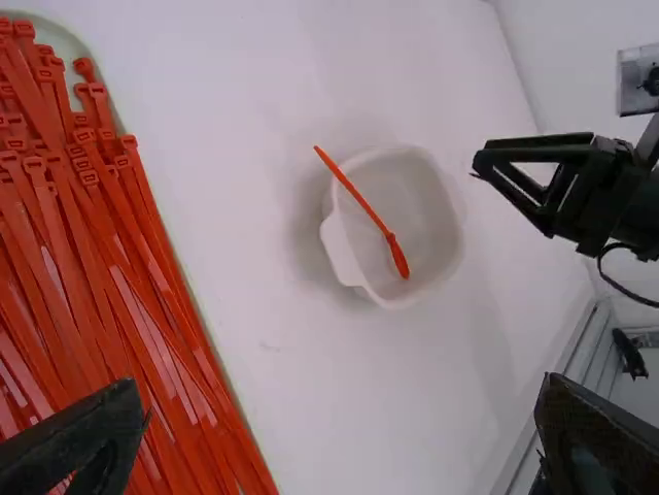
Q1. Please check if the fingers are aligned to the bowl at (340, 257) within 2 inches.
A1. no

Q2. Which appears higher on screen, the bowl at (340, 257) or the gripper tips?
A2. The bowl at (340, 257).

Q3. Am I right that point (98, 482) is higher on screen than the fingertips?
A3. No.

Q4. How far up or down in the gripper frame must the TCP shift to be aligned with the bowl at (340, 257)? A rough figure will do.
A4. Down 7 centimeters.

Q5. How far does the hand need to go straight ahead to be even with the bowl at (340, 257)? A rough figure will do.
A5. Approx. 22 centimeters.

